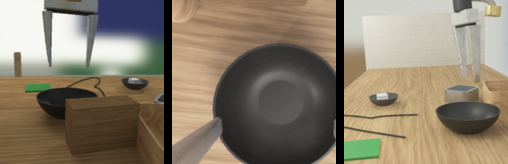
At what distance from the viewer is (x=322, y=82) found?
0.235 metres

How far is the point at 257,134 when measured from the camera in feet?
0.872

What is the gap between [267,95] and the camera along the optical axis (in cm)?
26.7

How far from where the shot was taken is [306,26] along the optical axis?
0.824 ft

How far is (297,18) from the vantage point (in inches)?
9.92

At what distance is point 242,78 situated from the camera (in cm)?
25.2

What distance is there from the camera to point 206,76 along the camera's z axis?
28.1cm

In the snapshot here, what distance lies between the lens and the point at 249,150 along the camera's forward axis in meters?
0.250
